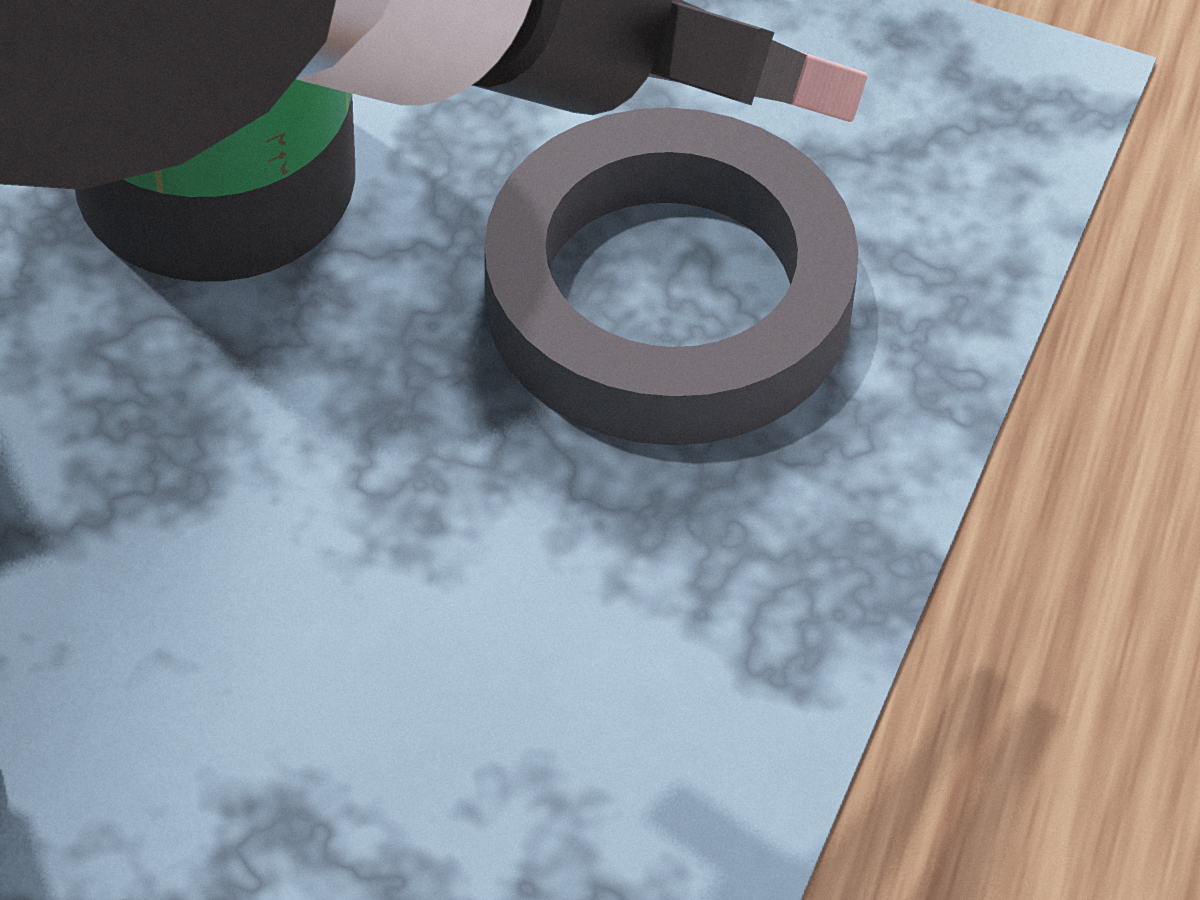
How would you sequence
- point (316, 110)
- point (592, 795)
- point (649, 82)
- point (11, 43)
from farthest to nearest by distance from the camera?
point (649, 82)
point (316, 110)
point (592, 795)
point (11, 43)

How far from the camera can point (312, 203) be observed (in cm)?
107.6

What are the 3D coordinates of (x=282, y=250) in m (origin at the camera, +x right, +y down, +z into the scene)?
(-0.097, -0.061, 1.082)

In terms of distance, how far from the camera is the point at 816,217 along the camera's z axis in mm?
1073

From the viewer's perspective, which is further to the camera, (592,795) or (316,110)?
(316,110)

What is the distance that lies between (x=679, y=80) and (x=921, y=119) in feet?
1.220

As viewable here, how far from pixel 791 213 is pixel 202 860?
0.890 feet

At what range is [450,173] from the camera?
1112 mm

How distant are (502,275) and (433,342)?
32 millimetres

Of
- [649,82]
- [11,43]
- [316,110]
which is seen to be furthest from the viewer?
[649,82]

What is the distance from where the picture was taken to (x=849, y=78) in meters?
0.871

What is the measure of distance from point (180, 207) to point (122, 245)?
35 mm

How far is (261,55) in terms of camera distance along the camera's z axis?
655 mm

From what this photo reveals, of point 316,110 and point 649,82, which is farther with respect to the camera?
point 649,82

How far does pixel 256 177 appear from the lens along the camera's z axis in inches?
41.31

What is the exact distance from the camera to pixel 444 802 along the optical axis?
38.42 inches

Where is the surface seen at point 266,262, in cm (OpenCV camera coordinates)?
(-10.2, -5.7, 108.2)

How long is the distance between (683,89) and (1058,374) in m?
0.158

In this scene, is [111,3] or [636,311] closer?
[111,3]

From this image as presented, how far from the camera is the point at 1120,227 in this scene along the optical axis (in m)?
1.109

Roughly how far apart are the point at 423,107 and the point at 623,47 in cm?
37.4

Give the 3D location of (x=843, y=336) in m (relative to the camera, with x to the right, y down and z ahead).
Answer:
(0.073, -0.034, 1.066)

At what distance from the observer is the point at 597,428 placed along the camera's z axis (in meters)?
1.052
